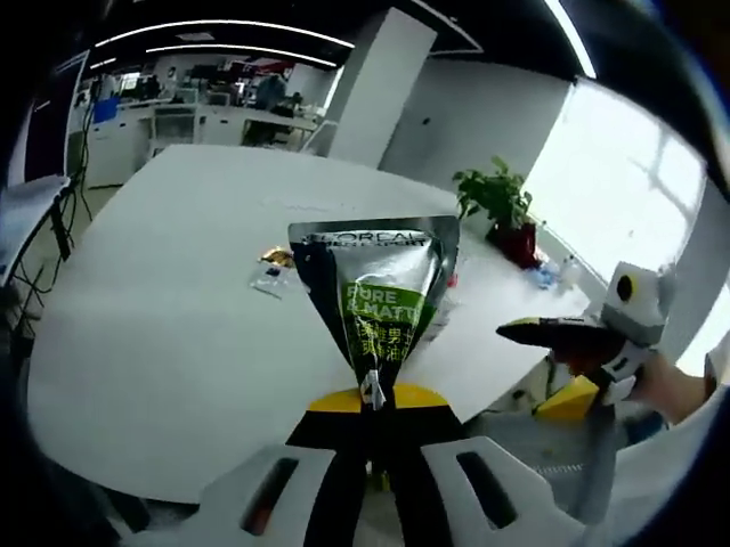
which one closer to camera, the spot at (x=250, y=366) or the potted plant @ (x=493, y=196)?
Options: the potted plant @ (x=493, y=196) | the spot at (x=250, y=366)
the spot at (x=250, y=366)

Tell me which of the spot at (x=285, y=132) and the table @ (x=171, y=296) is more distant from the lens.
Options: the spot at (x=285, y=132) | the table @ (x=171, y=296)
the spot at (x=285, y=132)

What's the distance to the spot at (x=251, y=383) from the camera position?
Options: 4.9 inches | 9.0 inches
9.0 inches

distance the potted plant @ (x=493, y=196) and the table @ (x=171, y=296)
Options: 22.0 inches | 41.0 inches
41.0 inches

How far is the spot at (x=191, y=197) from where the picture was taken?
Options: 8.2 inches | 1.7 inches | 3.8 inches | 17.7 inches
17.7 inches

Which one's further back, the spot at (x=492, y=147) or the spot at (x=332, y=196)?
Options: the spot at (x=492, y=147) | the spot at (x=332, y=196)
the spot at (x=492, y=147)

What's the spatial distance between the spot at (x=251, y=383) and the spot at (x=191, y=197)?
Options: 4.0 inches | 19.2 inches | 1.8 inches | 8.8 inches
19.2 inches

